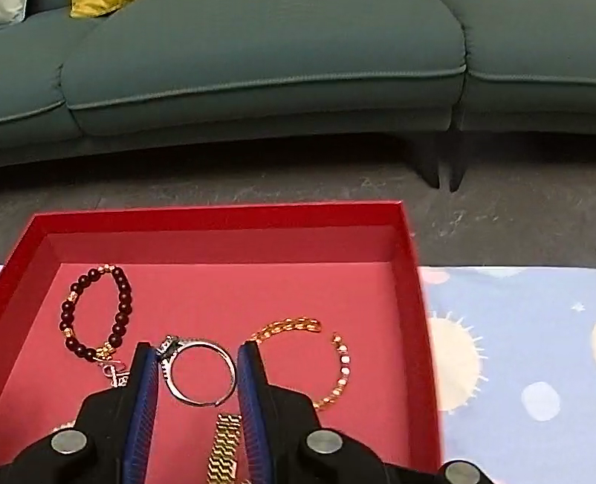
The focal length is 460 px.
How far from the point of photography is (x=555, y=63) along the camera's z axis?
2.128ft

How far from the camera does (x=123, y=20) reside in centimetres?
76.8

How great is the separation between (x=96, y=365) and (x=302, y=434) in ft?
0.65

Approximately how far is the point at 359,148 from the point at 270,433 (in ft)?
3.34

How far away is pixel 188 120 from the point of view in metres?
0.74

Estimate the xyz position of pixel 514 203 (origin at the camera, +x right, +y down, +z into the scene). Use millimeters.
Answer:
(467, -78, 897)

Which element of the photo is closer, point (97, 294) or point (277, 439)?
point (277, 439)

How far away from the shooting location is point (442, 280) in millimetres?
275

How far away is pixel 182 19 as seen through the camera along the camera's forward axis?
0.73 metres

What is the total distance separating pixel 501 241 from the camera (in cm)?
82.9

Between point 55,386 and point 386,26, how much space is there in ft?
2.25

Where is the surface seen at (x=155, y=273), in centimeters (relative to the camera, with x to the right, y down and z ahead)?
(-9.3, 2.1, 29.1)

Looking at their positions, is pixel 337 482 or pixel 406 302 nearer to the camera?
pixel 337 482

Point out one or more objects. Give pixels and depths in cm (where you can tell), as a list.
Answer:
- silver ring (199, 372)
- red tray (218, 215): 26.7 cm

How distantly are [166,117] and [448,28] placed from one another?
0.50m

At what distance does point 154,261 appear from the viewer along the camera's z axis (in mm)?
294

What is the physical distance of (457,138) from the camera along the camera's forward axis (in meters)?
0.87

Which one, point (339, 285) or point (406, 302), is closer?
point (406, 302)
